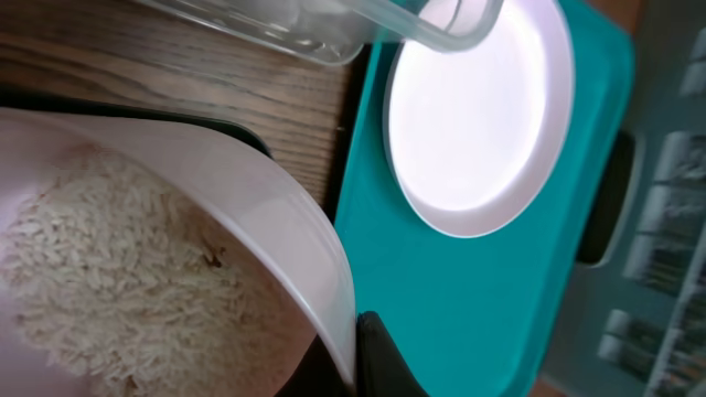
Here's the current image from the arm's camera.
The image puts the point at (492, 42) at a depth of 255 millimetres.
In this image, the depth of the point at (450, 195) is roughly 275 millimetres.
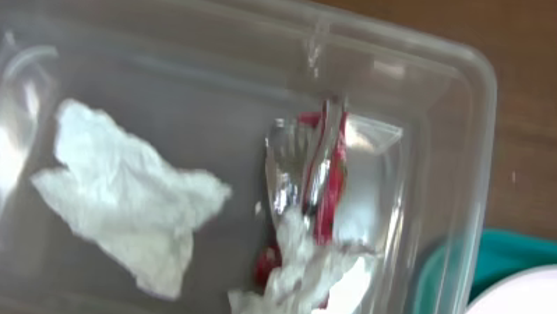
The image puts the point at (482, 60) at a depth of 218 millimetres.
In this image, the depth of the point at (176, 76) is roughly 320 millimetres.
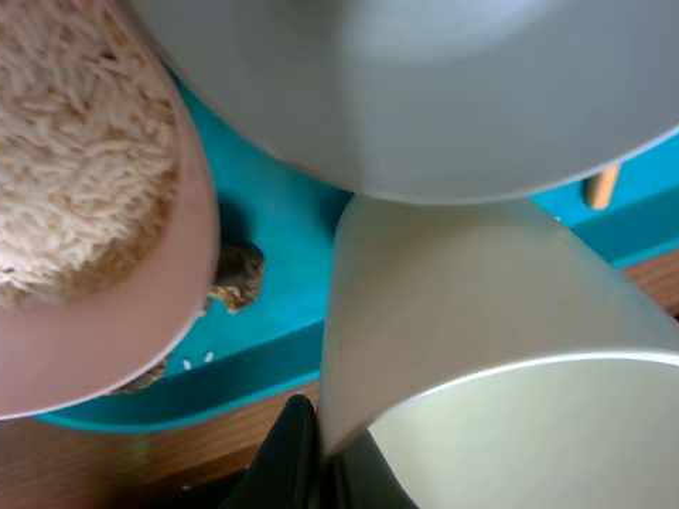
The image puts the point at (306, 28) at a depth of 95 millimetres.
In this image, the depth of the point at (613, 303) is roughly 74 millimetres.
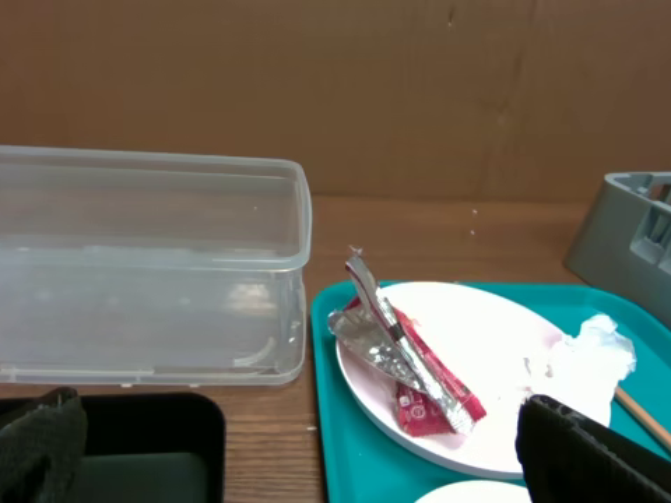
The image puts the point at (459, 347) at a depth of 363 millimetres.
In this image, the depth of the point at (46, 417) is roughly 78 millimetres.
